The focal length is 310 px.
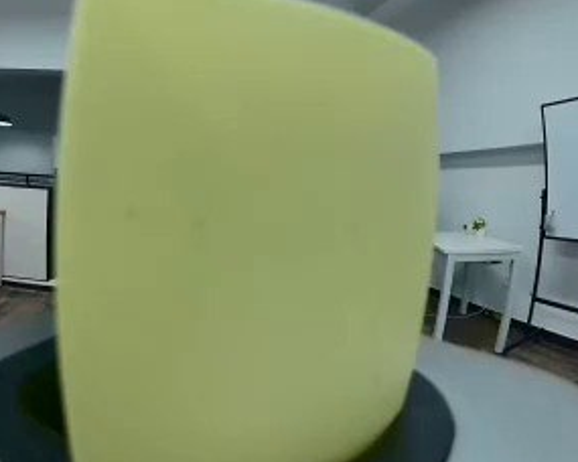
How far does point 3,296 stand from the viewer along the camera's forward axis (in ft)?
6.262

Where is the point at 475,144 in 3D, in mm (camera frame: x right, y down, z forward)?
(1616, -648, 2472)

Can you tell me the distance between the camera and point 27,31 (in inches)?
68.42

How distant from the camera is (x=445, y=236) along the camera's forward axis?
8.129 feet

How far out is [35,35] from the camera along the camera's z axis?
178.2cm

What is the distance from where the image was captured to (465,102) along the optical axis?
2.468 m

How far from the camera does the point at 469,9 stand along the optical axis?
2165mm

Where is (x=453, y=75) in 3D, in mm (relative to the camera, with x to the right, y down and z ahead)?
(1564, -1305, 2511)

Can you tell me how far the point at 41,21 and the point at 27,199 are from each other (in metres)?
1.740

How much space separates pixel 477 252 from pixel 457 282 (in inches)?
42.82

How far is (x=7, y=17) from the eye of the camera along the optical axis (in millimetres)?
1609

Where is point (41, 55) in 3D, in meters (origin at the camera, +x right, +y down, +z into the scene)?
(-2.199, -1.514, 1.856)

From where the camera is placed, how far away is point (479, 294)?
2.712 m

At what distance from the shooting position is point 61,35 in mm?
1886
